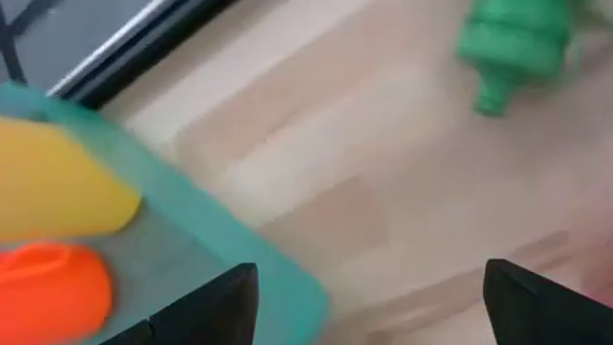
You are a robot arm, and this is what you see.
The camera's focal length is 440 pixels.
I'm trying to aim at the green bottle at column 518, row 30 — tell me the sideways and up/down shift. Right by 6.4 centimeters / up by 6.3 centimeters.
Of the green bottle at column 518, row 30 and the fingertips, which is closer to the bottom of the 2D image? The fingertips.
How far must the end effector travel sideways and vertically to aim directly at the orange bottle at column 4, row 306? Left by 21.0 centimeters / down by 8.7 centimeters.
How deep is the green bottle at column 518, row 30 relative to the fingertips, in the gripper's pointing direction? 10.2 centimeters.
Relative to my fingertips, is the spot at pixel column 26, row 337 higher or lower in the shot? Lower.
